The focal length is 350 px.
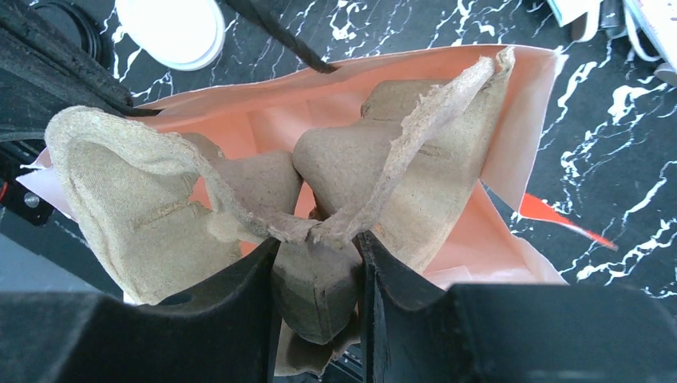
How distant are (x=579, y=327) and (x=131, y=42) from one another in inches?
19.03

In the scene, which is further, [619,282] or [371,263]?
[619,282]

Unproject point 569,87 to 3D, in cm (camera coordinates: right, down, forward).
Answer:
(24.2, -11.3, 35.9)

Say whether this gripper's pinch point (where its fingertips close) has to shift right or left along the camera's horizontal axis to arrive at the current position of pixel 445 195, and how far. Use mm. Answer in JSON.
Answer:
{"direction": "right", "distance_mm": 55}

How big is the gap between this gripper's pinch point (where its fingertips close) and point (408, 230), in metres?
0.04

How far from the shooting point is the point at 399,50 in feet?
1.20

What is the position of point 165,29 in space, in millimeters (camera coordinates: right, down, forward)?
(-182, -173, 359)

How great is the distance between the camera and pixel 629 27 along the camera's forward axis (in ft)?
1.04

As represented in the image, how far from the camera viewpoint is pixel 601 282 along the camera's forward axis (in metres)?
0.40

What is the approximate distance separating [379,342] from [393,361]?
0.69 inches

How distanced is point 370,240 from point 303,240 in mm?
37

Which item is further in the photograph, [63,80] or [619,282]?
[619,282]

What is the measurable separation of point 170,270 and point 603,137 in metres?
0.43

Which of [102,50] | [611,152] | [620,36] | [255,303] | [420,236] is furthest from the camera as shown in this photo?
[102,50]

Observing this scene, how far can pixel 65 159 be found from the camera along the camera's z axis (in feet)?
0.35

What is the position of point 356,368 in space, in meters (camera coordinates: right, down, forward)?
(0.023, 0.232, 0.462)

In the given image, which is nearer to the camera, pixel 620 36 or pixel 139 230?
pixel 139 230

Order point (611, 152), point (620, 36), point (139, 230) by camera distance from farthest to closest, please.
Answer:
point (611, 152)
point (620, 36)
point (139, 230)

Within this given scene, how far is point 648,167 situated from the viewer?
1.214 feet

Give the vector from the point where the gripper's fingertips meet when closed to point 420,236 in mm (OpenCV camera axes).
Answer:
(45, 1, 8)

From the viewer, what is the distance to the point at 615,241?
391 millimetres

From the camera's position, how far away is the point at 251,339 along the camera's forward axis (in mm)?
88

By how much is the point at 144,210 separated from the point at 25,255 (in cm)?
50.1

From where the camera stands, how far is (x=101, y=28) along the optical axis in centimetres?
39.3

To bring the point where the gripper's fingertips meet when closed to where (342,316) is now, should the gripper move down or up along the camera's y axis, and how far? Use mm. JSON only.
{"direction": "down", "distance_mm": 22}

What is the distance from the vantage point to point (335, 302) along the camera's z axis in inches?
4.20
